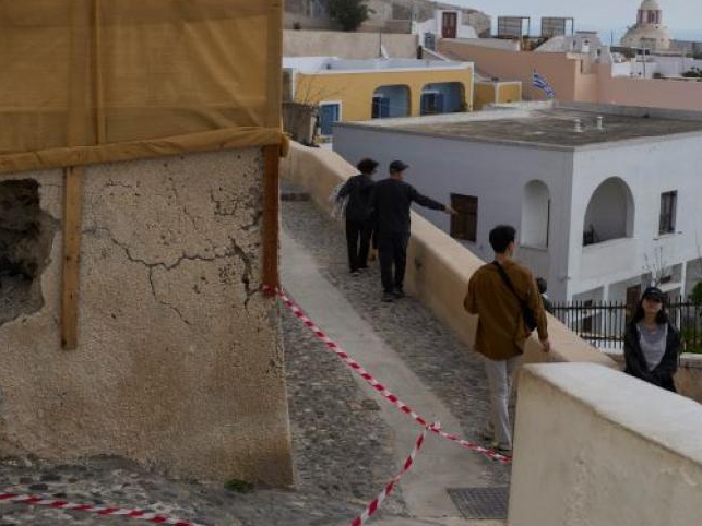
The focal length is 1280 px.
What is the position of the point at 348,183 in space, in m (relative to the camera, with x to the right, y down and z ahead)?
(-0.02, -0.79, 12.84)

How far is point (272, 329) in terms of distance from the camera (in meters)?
7.36

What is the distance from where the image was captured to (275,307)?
734 centimetres

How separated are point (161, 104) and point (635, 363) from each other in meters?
3.24

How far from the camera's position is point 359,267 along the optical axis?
13.3m

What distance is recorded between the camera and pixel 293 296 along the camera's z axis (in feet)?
40.8

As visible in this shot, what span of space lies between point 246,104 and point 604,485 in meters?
3.74

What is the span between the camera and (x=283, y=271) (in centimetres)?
1332

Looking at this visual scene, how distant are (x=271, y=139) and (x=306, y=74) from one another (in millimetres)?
34830

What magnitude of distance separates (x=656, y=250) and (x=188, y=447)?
25983 mm

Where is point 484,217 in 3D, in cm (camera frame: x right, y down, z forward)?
(316, -108, 3035)

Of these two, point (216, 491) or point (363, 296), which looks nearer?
point (216, 491)

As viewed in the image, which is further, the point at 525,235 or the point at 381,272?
the point at 525,235

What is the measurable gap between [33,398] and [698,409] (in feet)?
12.8

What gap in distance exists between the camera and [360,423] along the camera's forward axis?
930 cm

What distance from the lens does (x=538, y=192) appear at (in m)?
29.5

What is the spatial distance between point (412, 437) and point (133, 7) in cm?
384

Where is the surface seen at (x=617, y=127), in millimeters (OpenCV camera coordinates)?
(7342, -3747, 35162)

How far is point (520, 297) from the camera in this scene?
856 centimetres

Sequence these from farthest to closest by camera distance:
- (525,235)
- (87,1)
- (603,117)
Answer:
(603,117), (525,235), (87,1)

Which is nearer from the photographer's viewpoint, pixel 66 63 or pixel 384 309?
pixel 66 63

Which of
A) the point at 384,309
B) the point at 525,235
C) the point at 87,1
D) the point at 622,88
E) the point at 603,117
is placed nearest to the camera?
the point at 87,1

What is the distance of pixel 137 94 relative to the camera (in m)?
6.93
